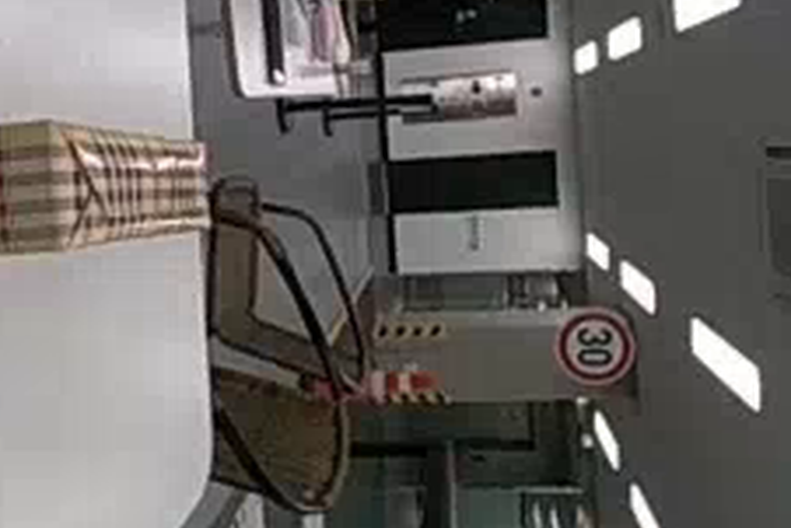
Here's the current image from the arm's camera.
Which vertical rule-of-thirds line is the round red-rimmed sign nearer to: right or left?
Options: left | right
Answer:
right
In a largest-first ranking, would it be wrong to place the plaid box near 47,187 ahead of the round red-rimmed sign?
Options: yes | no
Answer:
yes
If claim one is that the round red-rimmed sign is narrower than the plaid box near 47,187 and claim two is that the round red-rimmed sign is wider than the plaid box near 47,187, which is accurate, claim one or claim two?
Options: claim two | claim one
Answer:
claim two
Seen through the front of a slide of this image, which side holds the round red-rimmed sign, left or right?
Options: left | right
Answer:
right
